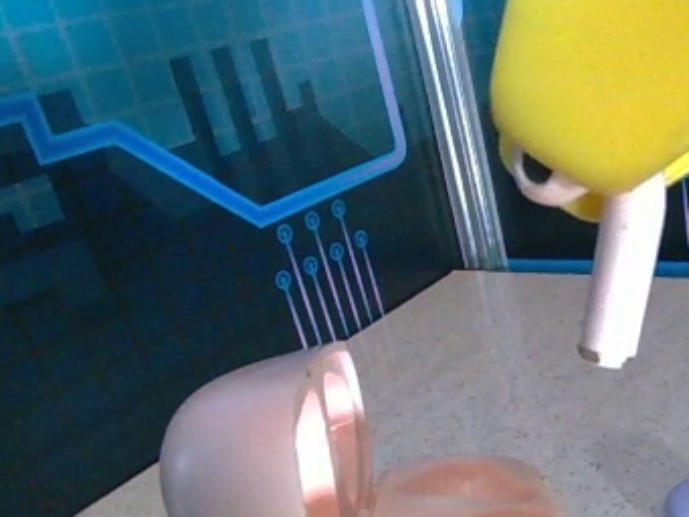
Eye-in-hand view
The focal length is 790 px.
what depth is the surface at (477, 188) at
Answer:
90.9 centimetres
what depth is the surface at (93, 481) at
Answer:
62.5 centimetres
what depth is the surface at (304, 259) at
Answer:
77.5 centimetres
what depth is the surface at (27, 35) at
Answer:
60.5 centimetres
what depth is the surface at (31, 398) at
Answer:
59.6 centimetres
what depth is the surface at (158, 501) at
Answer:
59.1 centimetres
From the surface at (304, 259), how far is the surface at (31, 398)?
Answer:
27.7 centimetres
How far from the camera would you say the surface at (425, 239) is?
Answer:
89.6 centimetres
